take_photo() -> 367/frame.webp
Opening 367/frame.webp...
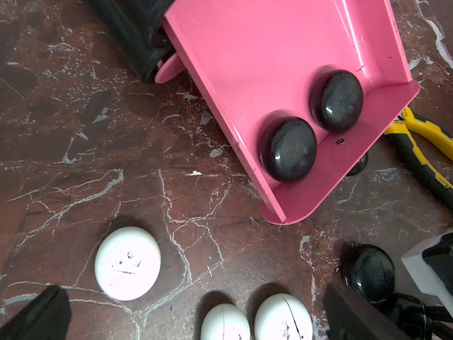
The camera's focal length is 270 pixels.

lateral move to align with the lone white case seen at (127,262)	5.1 centimetres left
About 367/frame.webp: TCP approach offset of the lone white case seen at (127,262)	7.9 centimetres
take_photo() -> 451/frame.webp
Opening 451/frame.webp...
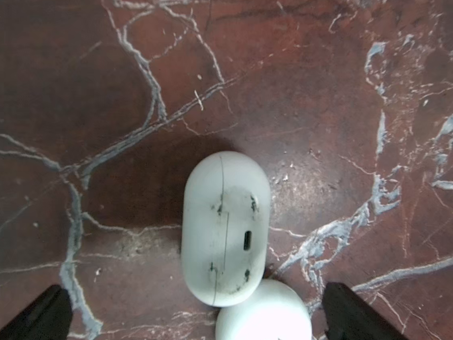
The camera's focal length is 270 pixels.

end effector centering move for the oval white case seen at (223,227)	1.1 centimetres right, 0.7 centimetres up
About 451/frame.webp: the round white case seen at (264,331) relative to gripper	3.2 centimetres right, 4.4 centimetres down, 1.4 centimetres forward
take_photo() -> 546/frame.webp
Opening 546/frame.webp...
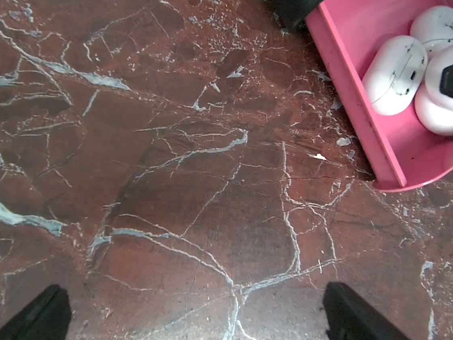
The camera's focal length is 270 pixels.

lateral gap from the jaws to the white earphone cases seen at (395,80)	15.2 centimetres right
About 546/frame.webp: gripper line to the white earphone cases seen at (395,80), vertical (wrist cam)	3.4 centimetres up
